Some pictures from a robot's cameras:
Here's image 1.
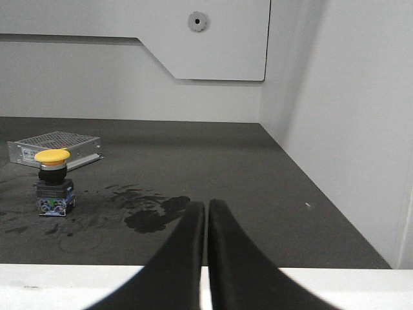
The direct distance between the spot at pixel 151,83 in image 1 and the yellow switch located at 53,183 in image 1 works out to 624 mm.
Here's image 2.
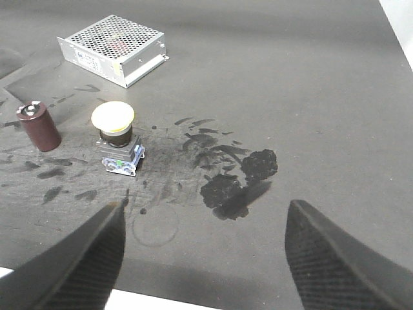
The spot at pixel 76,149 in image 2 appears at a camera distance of 370 mm.
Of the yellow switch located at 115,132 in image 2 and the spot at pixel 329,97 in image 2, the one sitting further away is the spot at pixel 329,97 in image 2.
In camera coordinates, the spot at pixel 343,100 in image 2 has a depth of 434 mm.
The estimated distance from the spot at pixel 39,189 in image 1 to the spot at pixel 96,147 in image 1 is 223 mm.
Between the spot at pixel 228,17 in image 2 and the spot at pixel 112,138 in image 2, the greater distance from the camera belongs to the spot at pixel 228,17 in image 2.
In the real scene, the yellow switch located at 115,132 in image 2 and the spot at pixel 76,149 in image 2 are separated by 98 mm, point to point.
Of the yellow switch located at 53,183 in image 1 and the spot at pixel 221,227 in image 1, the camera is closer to the spot at pixel 221,227 in image 1.
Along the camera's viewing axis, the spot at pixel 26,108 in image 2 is 341 mm out.
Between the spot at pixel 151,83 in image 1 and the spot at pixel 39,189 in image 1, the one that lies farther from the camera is the spot at pixel 151,83 in image 1.
